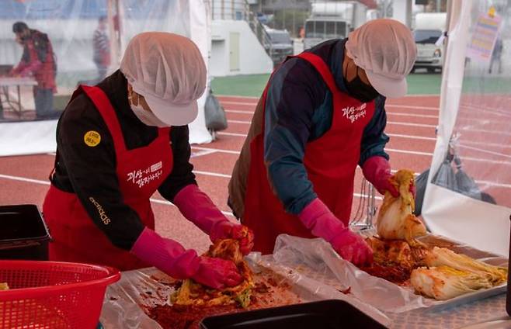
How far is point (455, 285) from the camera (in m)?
1.961
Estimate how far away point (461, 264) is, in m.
2.117
